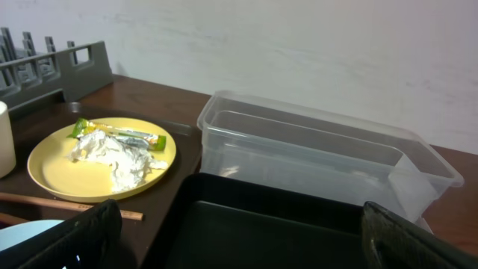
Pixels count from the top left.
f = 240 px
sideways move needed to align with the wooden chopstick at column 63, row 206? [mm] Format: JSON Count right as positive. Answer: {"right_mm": -197}
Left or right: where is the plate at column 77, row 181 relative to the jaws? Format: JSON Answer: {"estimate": "left"}
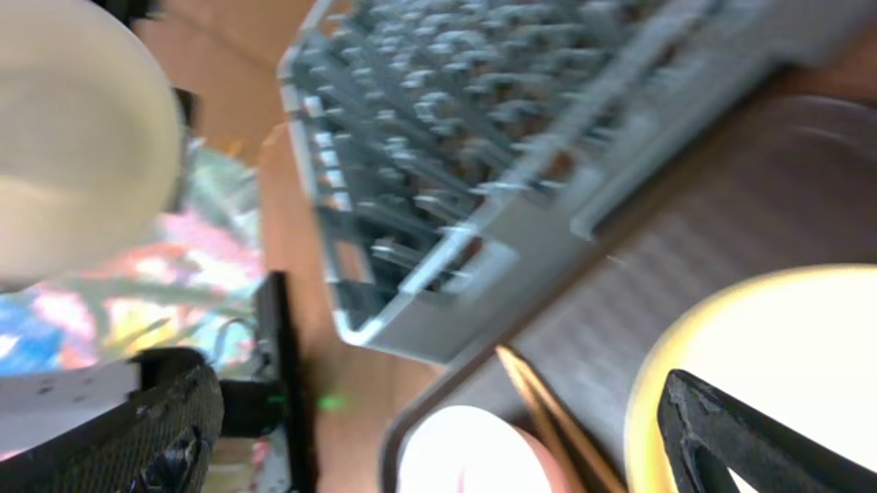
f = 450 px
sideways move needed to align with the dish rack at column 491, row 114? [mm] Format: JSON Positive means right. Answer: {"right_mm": 49}
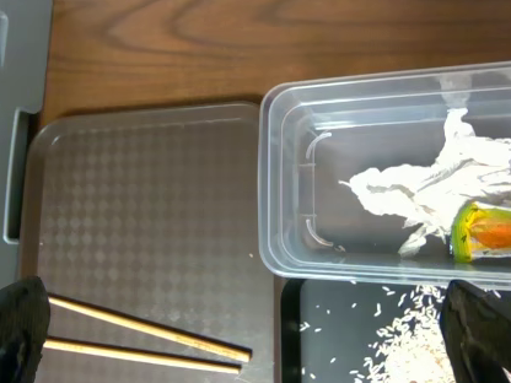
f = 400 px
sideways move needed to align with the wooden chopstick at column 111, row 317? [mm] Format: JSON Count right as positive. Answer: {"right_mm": -133}
